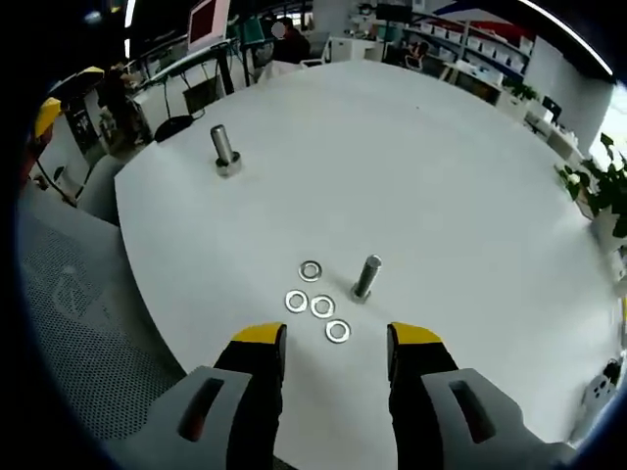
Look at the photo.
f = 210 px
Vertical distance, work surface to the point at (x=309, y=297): 0 millimetres
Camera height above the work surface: 162 millimetres
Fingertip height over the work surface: 25 millimetres
